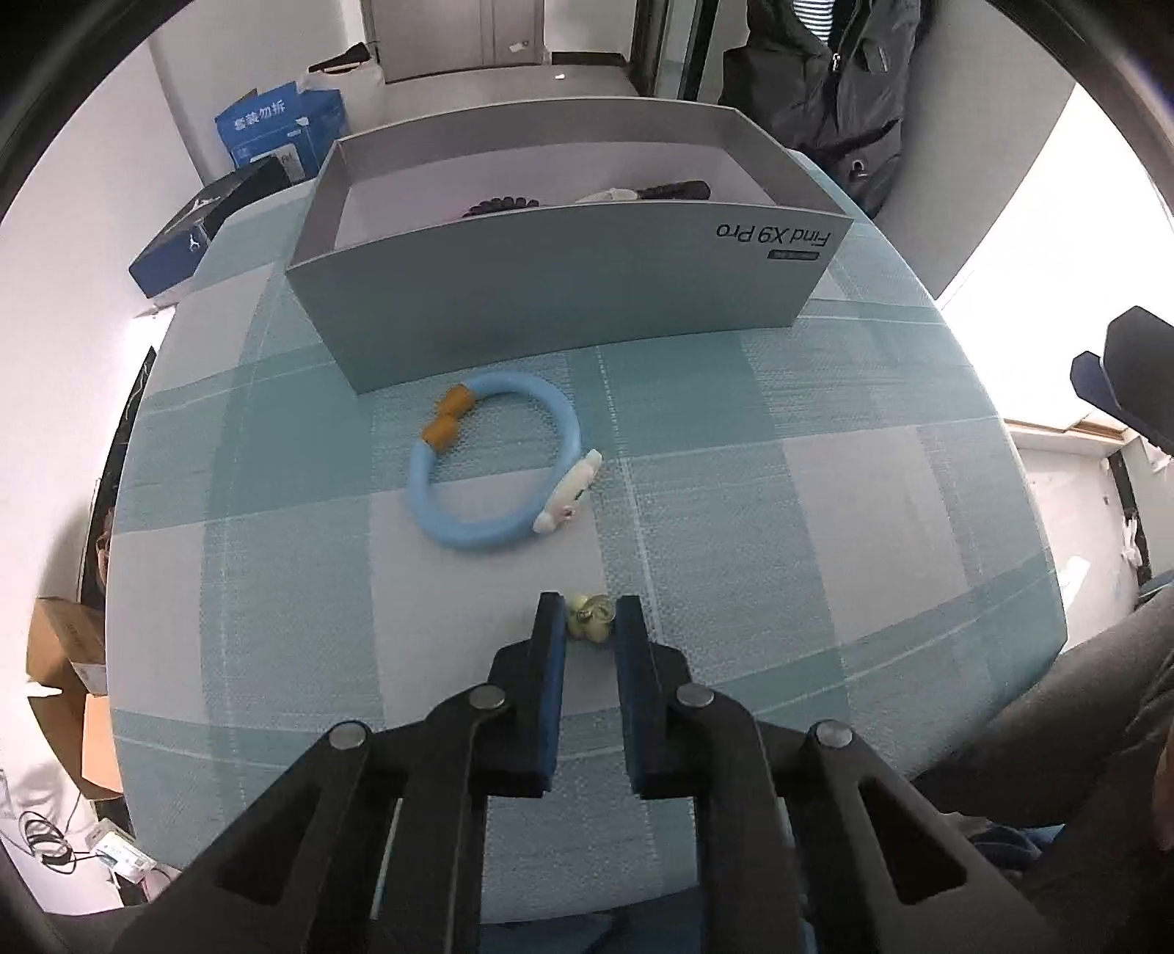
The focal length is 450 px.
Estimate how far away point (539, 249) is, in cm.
11.1
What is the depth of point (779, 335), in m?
0.173
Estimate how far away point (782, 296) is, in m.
0.151
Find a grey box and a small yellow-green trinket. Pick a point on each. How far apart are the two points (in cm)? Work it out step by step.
Grey box: at (558, 284), depth ≈ 12.6 cm
Small yellow-green trinket: at (589, 618), depth ≈ 12.3 cm
Offset in the image plane ≈ 9.9 cm
Depth offset = 12.6 - 12.3 = 0.3 cm
Distance = √(offset in the image plane² + depth offset²) = √(9.9² + 0.3²) = 9.9 cm
